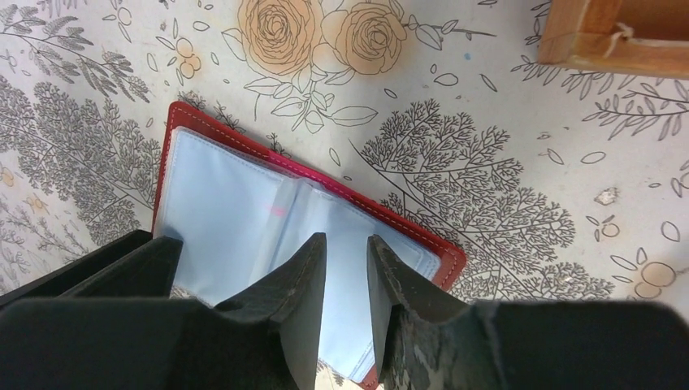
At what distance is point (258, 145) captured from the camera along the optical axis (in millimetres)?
167

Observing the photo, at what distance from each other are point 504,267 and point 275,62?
5.24 inches

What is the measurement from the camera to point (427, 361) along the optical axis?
51 mm

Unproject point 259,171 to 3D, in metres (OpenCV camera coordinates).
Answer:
(-0.041, -0.012, 0.161)

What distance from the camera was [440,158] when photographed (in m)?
0.144

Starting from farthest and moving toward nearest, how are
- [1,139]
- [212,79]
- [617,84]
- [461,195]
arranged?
[1,139], [212,79], [461,195], [617,84]

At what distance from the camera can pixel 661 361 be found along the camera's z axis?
0.097ft

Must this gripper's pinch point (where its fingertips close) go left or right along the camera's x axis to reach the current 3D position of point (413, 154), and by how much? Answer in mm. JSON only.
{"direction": "right", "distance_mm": 28}

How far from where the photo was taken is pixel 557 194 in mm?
134

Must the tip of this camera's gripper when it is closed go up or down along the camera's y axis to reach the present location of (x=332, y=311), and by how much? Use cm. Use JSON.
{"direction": "down", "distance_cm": 3.8}

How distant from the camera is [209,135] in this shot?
172mm

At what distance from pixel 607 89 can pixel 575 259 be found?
2.57 inches

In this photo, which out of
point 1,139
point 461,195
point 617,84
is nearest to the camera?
point 617,84

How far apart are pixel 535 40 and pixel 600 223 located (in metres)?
0.072

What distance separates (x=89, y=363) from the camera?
1.18 inches

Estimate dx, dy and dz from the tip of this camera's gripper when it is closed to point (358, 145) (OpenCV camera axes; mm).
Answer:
(6, -41, 4)

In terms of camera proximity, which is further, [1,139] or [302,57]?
[1,139]

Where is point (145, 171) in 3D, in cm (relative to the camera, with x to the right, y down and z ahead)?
(-11.7, -1.6, 20.2)

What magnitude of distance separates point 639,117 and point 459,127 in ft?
0.190

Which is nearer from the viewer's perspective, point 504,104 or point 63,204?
point 504,104

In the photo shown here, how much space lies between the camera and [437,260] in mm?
149

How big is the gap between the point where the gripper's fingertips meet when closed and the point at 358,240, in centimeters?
1.0

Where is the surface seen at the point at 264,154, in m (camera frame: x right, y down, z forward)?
(-0.040, -0.021, 0.167)

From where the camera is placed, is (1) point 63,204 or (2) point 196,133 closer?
(2) point 196,133

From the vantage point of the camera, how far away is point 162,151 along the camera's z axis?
0.630ft

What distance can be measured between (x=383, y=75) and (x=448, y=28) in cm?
2.9

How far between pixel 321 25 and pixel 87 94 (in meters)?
0.148
